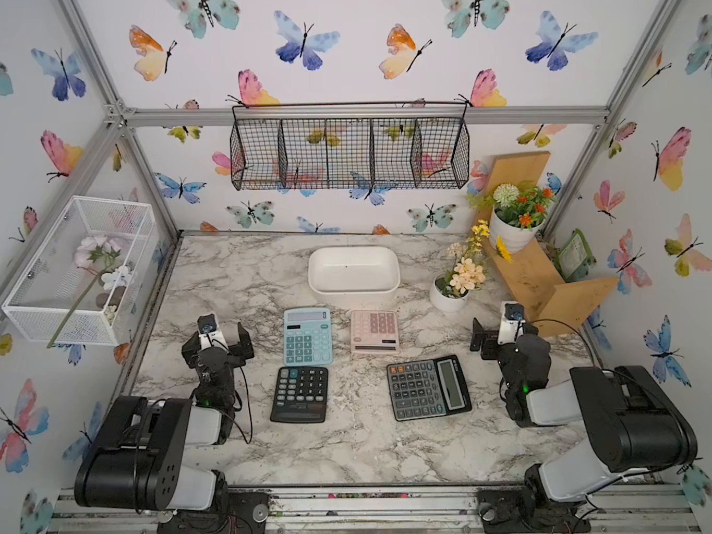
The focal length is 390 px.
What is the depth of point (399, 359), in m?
0.965
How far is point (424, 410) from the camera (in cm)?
86.8
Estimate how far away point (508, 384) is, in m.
0.773
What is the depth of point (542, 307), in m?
0.884
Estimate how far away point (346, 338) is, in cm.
100.0
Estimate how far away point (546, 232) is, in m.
1.249
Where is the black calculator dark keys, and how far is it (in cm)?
(299, 394), 88.1 cm
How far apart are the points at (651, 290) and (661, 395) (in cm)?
46.9
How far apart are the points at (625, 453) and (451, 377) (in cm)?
45.9
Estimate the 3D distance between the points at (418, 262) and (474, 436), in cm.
49.9
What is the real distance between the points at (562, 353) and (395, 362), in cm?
41.7
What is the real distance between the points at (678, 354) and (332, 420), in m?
0.719
